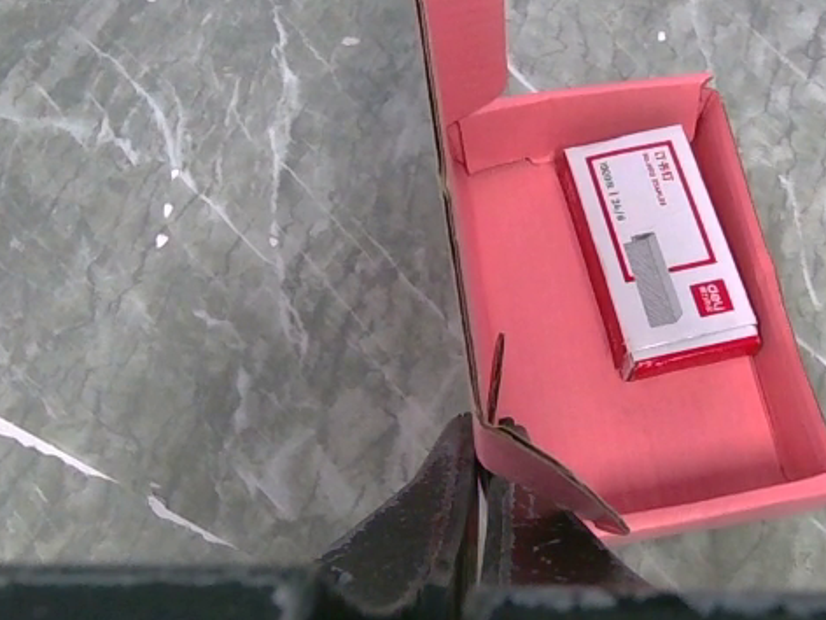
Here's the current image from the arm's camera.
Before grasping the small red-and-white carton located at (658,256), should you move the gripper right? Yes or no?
yes

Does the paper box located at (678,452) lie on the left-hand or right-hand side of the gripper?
right

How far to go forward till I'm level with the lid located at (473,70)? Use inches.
3.9 in

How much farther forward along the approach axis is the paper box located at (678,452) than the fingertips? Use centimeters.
2.9 cm

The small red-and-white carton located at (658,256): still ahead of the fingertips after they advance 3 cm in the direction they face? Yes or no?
yes

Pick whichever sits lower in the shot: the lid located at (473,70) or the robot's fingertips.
the robot's fingertips

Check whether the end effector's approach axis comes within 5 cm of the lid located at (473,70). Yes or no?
yes

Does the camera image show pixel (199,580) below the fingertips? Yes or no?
yes

